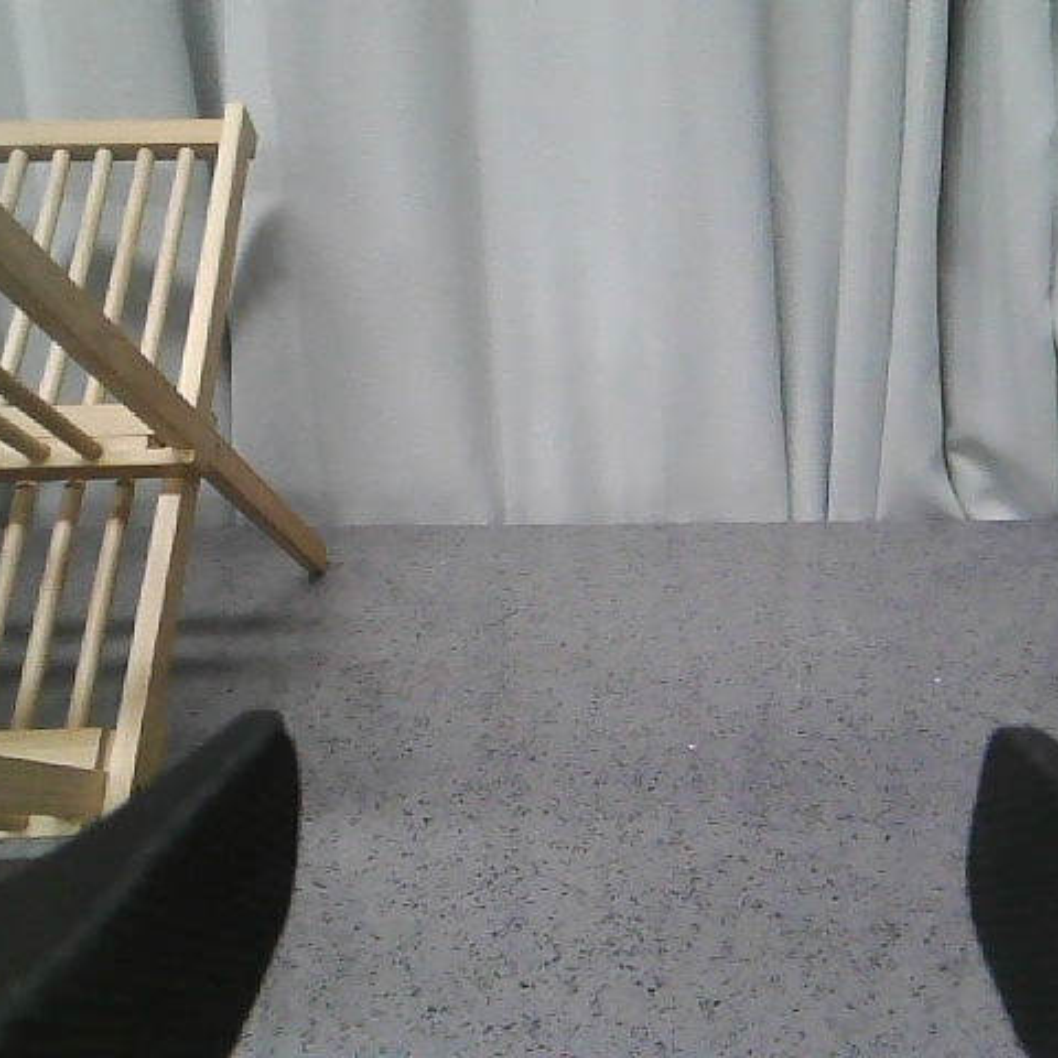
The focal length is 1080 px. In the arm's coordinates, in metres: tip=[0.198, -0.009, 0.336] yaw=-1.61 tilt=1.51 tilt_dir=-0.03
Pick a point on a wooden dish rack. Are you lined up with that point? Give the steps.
Wooden dish rack: at (71, 463)
Where the gripper would land, going straight down: below the image
Gap right in the image ≈ -0.245 m
Gap up in the image ≈ 0.343 m
Image right, in the arm's axes = (cos(yaw), sin(yaw)) = (cos(-1.61), sin(-1.61)) = (-0.039, -0.999)
Image up, in the arm's axes = (-sin(yaw), cos(yaw)) = (0.999, -0.039)
Move = gap right × image right + gap up × image up = -0.245 × (-0.039, -0.999) + 0.343 × (0.999, -0.039) = (0.352, 0.231) m
Goal = tip + move = (0.198, -0.009) + (0.352, 0.231) = (0.550, 0.222) m
Length of the move = √(0.352² + 0.231²) = 0.421 m
Lined up (within 0.02 m)? 0.421 ≥ 0.02, so no
